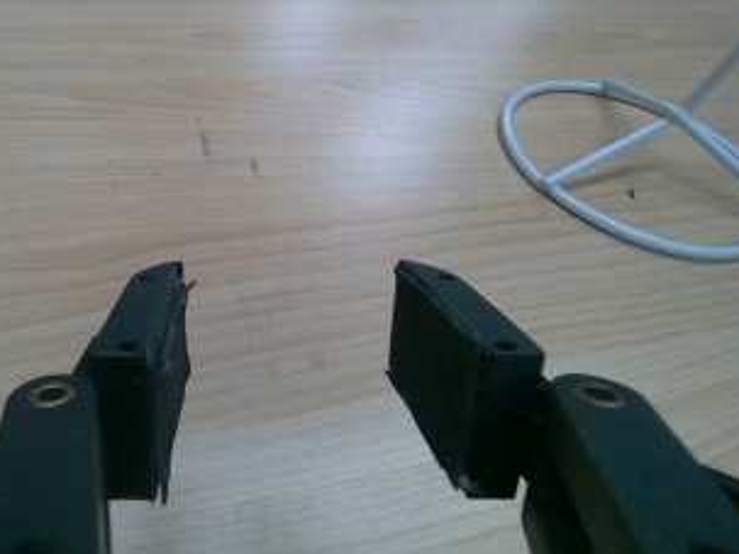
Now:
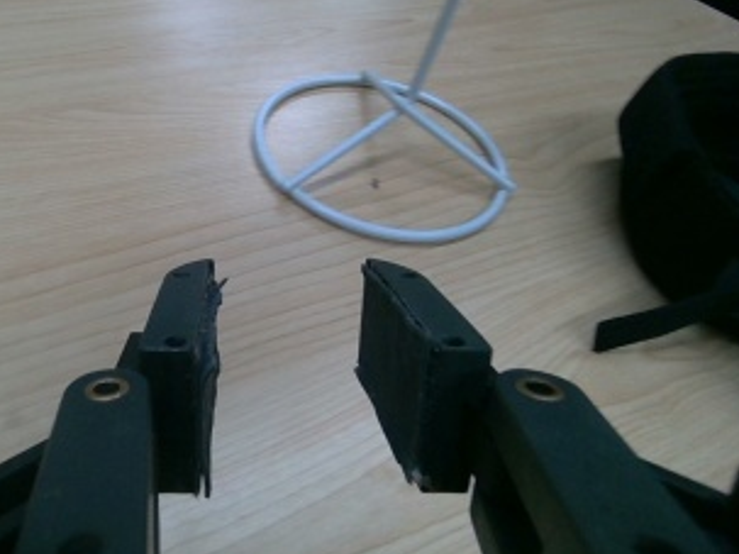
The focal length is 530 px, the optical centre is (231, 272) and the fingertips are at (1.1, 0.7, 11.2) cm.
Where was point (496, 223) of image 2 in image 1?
out of view
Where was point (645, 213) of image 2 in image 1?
out of view
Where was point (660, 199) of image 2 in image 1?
out of view
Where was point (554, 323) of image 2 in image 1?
out of view
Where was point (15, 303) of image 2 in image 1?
[301, 255]
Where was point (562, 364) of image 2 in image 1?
out of view
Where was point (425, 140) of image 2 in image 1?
[679, 156]
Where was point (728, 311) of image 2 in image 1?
out of view
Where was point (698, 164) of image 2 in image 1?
out of view
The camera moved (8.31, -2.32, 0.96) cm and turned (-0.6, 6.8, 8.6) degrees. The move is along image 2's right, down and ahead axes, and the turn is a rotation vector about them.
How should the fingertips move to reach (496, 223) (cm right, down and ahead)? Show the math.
Same point in image 1: out of view, so can't triangulate
Estimated depth ≈ 25.8 cm
Right of the camera = (x − centre x) × depth / focal length = (496 − 231) × 25.8 / 530 = 12.9 cm
Down from the camera = (y − centre y) × depth / focal length = (223 − 272) × 25.8 / 530 = -2.4 cm
Offset = (right, down, depth) − fingertips = (12.9, -2.4, 25.8) − (1.1, 0.7, 11.2) = (11.8, -3.1, 14.6) cm
If I closed now, would that point be between the fingertips? no
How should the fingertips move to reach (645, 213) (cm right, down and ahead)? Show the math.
Same point in image 1: out of view, so can't triangulate
Estimated depth ≈ 24.1 cm
Right of the camera ≈ 19.0 cm
Down from the camera ≈ -2.7 cm
Offset = (right, down, depth) − fingertips = (19.0, -2.7, 24.1) − (1.1, 0.7, 11.2) = (17.9, -3.4, 12.9) cm
If I closed now, would that point be between the fingertips? no
